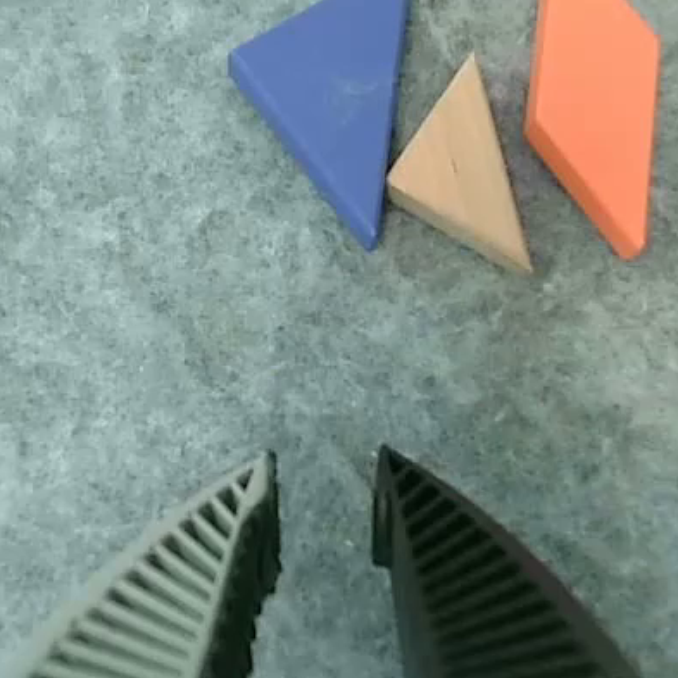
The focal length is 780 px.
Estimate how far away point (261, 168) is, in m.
0.164
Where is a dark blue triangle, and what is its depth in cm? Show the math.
Pixel: (332, 95)
Edge pixels: (238, 89), (394, 108)
Apparent size = sqrt((394 - 238)^2 + (108 - 89)^2) = 157 px
Real size ≈ 3.2 cm
Distance from the camera = focal length * real size / apparent size = 780 * 3.2 / 157 = 15.9 cm
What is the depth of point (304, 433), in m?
0.152
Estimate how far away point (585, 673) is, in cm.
8.4
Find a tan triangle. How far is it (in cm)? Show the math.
Pixel: (466, 180)
Edge pixels: (389, 193), (504, 162)
Apparent size = sqrt((504 - 389)^2 + (193 - 162)^2) = 119 px
Real size ≈ 2.4 cm
Distance from the camera = focal length * real size / apparent size = 780 * 2.4 / 119 = 15.7 cm
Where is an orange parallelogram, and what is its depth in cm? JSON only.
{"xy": [592, 106], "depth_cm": 15.6}
